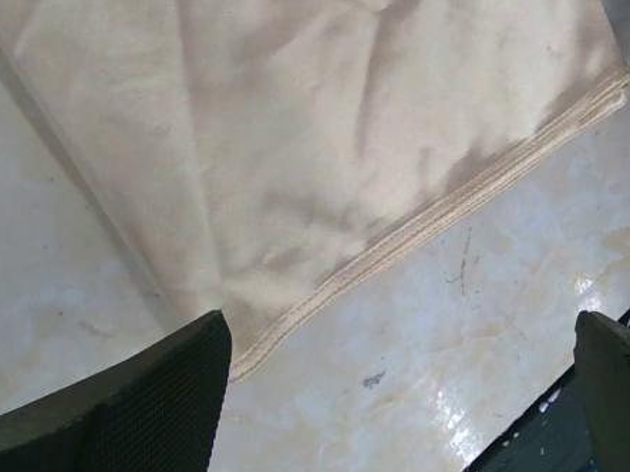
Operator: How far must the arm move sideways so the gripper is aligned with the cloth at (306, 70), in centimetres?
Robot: Left by 3.7 centimetres.
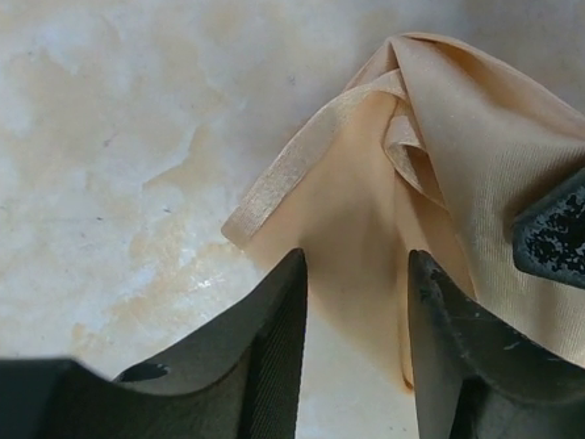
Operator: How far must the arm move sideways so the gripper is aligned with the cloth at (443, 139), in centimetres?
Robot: Right by 2.0 centimetres.
